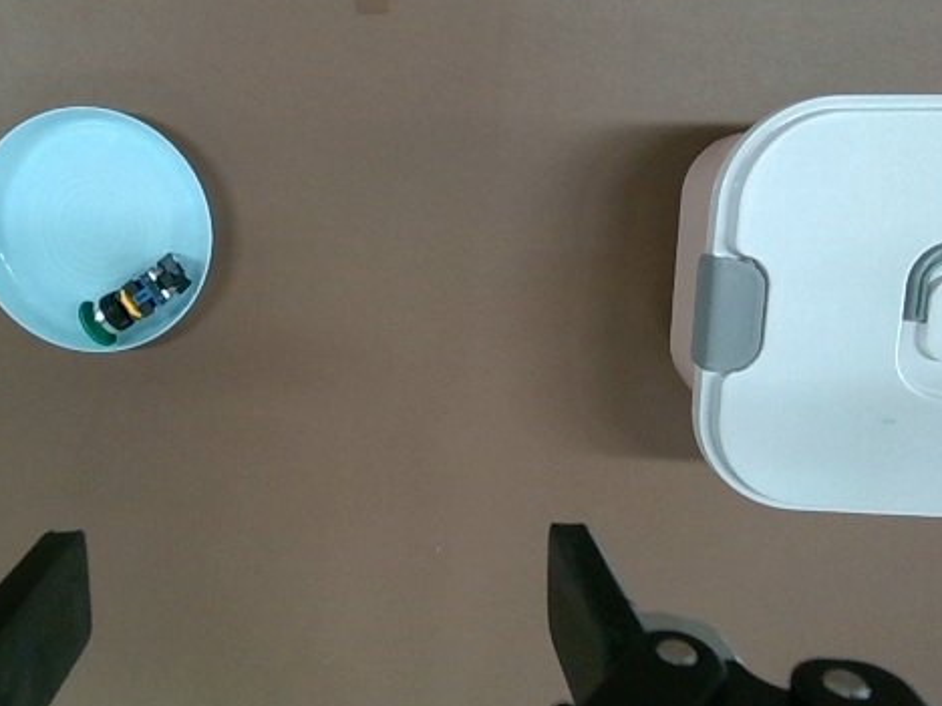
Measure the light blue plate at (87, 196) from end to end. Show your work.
Physical span ≈ 18.7 cm
Edges: (1, 141), (179, 319)
Span in the image = √((179 − 1)² + (319 − 141)²) = 252 px
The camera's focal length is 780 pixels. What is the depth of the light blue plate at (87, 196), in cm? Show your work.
Depth = focal length × physical span / span in the image = 780 × 18.7 / 252 = 57.9 cm
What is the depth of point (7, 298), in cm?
59.9
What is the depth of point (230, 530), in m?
0.633
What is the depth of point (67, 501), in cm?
63.7
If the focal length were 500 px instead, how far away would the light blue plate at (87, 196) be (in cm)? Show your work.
Depth = focal length × physical span / span in the image = 500 × 18.7 / 252 = 37.1 cm
